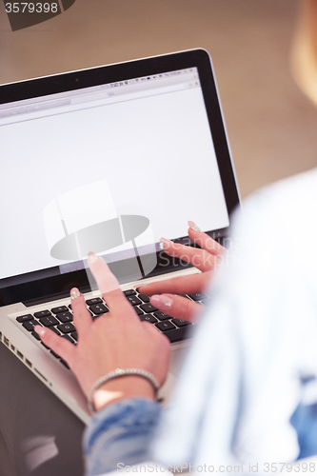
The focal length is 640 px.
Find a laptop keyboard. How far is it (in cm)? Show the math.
Location: (100, 308)
Edge pixels: (18, 322), (207, 301)
Span in pixels = √((207 − 18)² + (322 − 301)²) = 190 px
True span ≈ 22.3 cm
Distance = focal length × true span / span in pixels = 640 × 22.3 / 190 = 75.1 cm
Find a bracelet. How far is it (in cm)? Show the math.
Location: (118, 375)
Edge pixels: (89, 392), (151, 373)
Span in pixels = √((151 − 89)² + (392 − 373)²) = 65 px
True span ≈ 5.8 cm
Distance = focal length × true span / span in pixels = 640 × 5.8 / 65 = 57.1 cm
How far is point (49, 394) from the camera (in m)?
0.67
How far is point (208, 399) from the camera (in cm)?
61.7
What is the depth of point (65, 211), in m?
0.80
